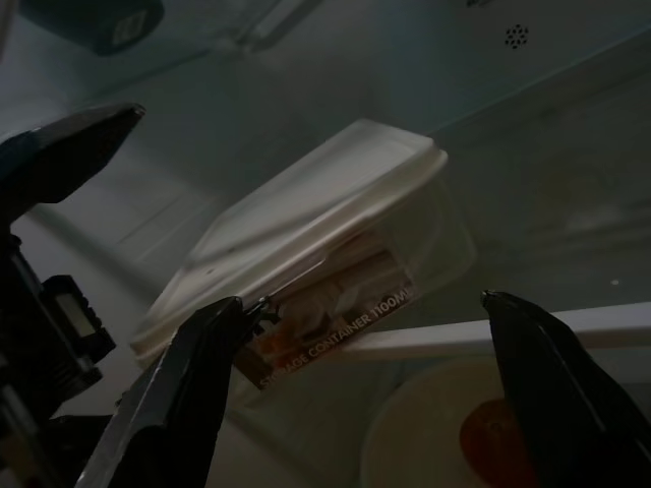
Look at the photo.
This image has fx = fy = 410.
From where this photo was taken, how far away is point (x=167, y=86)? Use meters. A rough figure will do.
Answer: Maybe 0.36 m.
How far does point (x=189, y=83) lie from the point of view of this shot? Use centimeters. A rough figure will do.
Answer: I'd say 37 cm.
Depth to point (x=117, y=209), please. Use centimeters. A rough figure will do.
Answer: 30 cm or so.
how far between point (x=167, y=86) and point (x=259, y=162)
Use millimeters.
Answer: 105 mm or so.
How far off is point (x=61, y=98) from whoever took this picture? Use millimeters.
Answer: Depth: 286 mm.
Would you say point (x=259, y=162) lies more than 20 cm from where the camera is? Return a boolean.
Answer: True
